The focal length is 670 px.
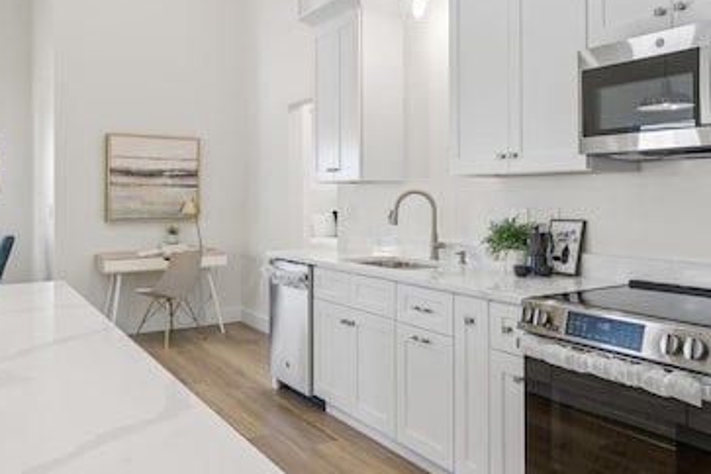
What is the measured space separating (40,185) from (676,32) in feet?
22.7

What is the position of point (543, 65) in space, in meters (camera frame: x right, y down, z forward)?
(0.82, -0.75, 2.80)

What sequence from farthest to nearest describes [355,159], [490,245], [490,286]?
[355,159], [490,245], [490,286]

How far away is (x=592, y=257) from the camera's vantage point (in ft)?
9.87

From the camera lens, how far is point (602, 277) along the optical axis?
2946mm

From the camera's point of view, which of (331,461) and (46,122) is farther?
(46,122)

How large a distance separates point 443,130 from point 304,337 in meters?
1.56

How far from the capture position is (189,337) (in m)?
6.70

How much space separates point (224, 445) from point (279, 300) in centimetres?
365

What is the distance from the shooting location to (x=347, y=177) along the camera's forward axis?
4475 mm

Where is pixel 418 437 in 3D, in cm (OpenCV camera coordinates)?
(31, 95, 325)

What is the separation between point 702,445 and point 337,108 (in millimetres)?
3347

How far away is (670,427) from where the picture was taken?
1.88 metres

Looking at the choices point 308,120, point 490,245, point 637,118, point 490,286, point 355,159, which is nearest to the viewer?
point 637,118

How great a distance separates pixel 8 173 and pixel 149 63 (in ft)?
8.04

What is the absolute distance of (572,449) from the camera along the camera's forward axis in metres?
2.23

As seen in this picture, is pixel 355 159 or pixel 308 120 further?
pixel 308 120

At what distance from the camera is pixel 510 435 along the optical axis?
2.64 m

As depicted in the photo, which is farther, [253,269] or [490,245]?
[253,269]

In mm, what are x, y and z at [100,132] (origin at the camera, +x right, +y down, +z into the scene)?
(-2353, -1006, 6672)

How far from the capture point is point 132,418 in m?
1.15

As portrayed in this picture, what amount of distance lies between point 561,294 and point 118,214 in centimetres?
530

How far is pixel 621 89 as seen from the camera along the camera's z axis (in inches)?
93.3
